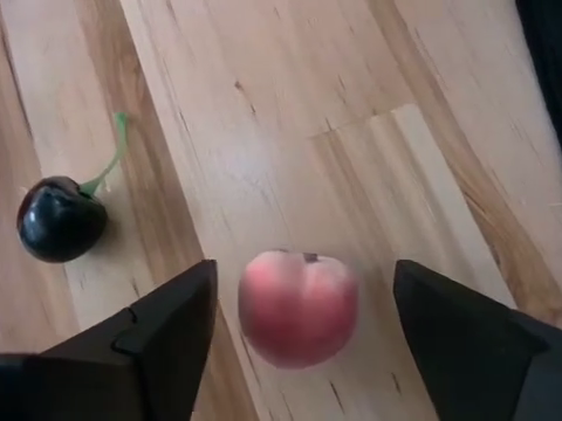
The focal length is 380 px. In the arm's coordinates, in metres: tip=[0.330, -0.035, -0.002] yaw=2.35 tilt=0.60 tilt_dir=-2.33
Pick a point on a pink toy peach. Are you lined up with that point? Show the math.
Pink toy peach: pixel (297, 306)
Going straight down, the gripper lands at: (313, 279)
Error right in the image ≈ -0.005 m
Error up in the image ≈ -0.008 m
Image right, in the arm's axes = (cos(yaw), sin(yaw)) = (cos(2.35), sin(2.35)) = (-0.703, 0.711)
Image up, in the arm's axes = (-sin(yaw), cos(yaw)) = (-0.711, -0.703)
Move = error right × image right + error up × image up = -0.005 × (-0.703, 0.711) + (-0.008) × (-0.711, -0.703) = (0.009, 0.002) m
New position = tip + move = (0.330, -0.035) + (0.009, 0.002) = (0.339, -0.033) m
Length of the move = √(0.009² + 0.002²) = 0.009 m
Lined up (within 0.02 m)? 0.009 < 0.02, so yes
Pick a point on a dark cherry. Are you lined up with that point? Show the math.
Dark cherry: pixel (60, 220)
Going straight down, the gripper lands at: (313, 279)
Error right in the image ≈ -0.071 m
Error up in the image ≈ 0.015 m
Image right, in the arm's axes = (cos(yaw), sin(yaw)) = (cos(2.35), sin(2.35)) = (-0.703, 0.711)
Image up, in the arm's axes = (-sin(yaw), cos(yaw)) = (-0.711, -0.703)
Move = error right × image right + error up × image up = -0.071 × (-0.703, 0.711) + 0.015 × (-0.711, -0.703) = (0.039, -0.061) m
New position = tip + move = (0.330, -0.035) + (0.039, -0.061) = (0.369, -0.096) m
Length of the move = √(0.039² + (-0.061)²) = 0.072 m
Lined up (within 0.02 m)? 0.072 ≥ 0.02, so no
